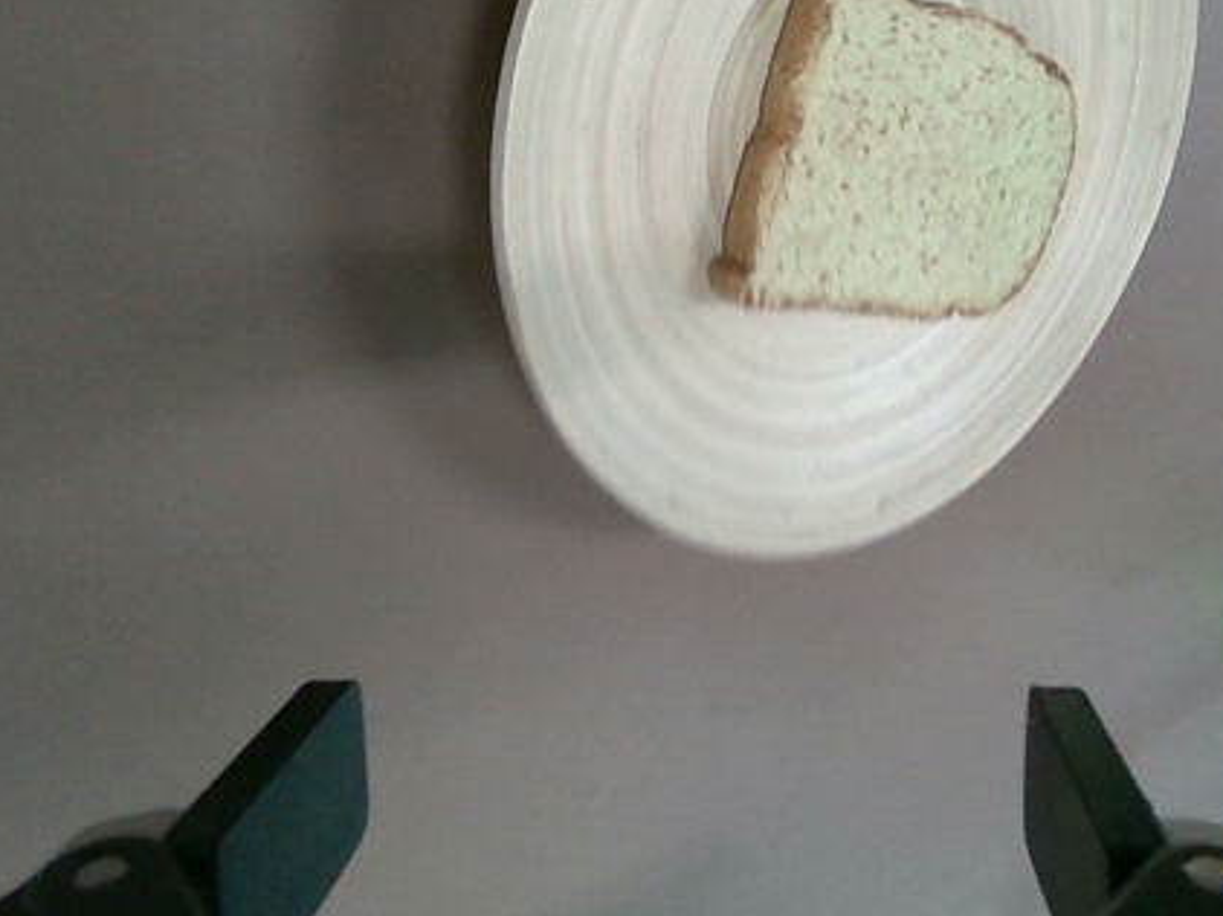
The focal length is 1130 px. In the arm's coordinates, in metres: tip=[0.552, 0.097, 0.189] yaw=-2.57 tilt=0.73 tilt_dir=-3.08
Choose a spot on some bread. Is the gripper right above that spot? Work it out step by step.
Bread: at (908, 157)
Going straight down, the gripper lands at: (286, 334)
Offset right in the image ~ 0.209 m
Offset up in the image ~ 0.018 m
Image right, in the arm's axes = (cos(yaw), sin(yaw)) = (cos(-2.57), sin(-2.57)) = (-0.841, -0.541)
Image up, in the arm's axes = (-sin(yaw), cos(yaw)) = (0.541, -0.841)
Move = offset right * image right + offset up * image up = 0.209 * (-0.841, -0.541) + 0.018 * (0.541, -0.841) = (-0.166, -0.128) m
New position = tip + move = (0.552, 0.097) + (-0.166, -0.128) = (0.386, -0.031) m
Distance to move = sqrt((-0.166)**2 + (-0.128)**2) = 0.210 m
Lined up (within 0.02 m)? 0.210 >= 0.02, so no
